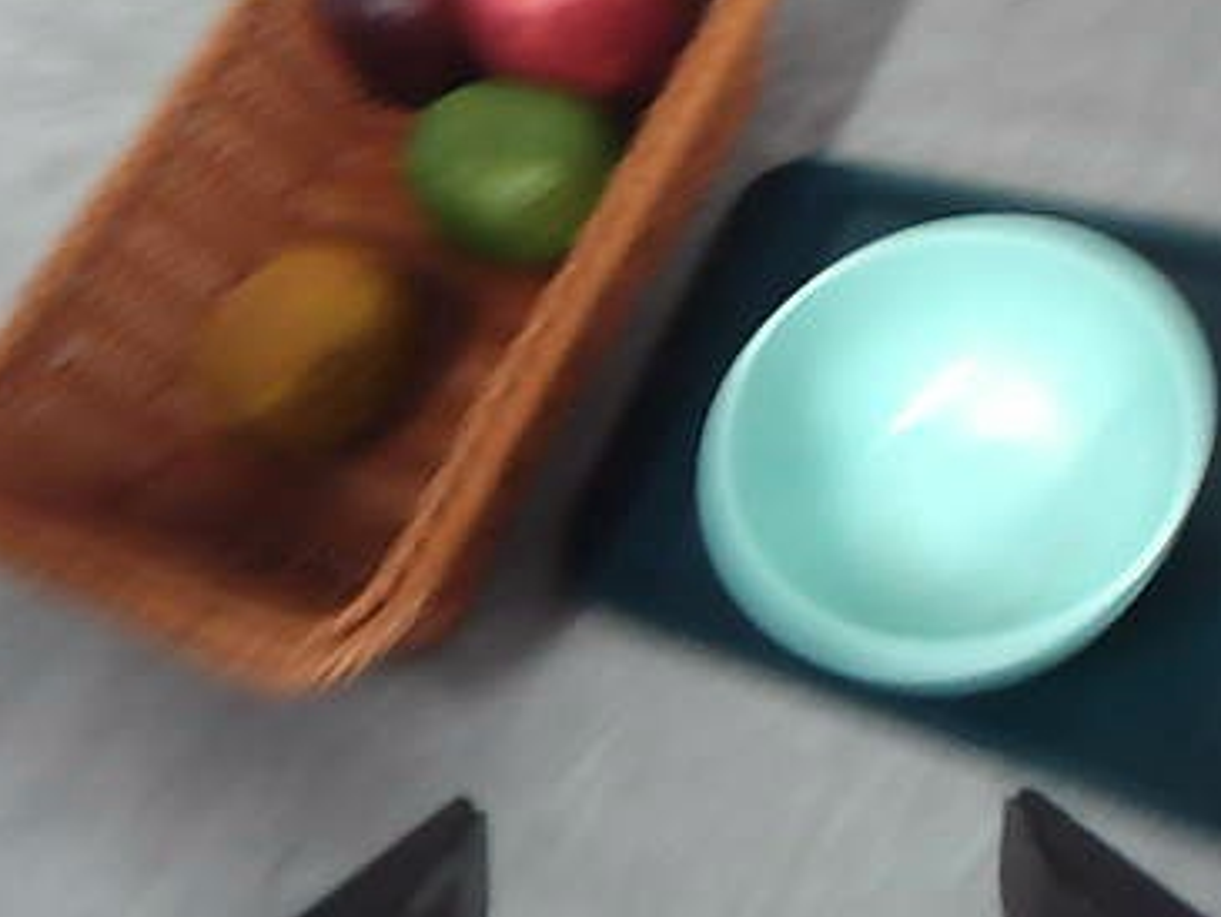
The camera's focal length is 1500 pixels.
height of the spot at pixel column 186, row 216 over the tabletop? Approx. 40 mm.
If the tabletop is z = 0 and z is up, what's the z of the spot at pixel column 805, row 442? Approx. 34 mm.
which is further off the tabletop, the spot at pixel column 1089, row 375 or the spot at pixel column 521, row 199 The spot at pixel column 521, row 199.
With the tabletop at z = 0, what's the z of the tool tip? Approx. 256 mm.
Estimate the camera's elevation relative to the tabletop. Approx. 373 mm.
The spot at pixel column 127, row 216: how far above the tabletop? Approx. 54 mm.
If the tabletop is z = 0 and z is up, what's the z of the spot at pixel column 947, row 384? Approx. 19 mm.
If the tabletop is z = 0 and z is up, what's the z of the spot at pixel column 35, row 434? Approx. 41 mm.
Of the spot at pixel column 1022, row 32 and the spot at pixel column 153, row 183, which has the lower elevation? The spot at pixel column 1022, row 32.
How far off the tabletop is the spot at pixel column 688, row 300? Approx. 0 mm.
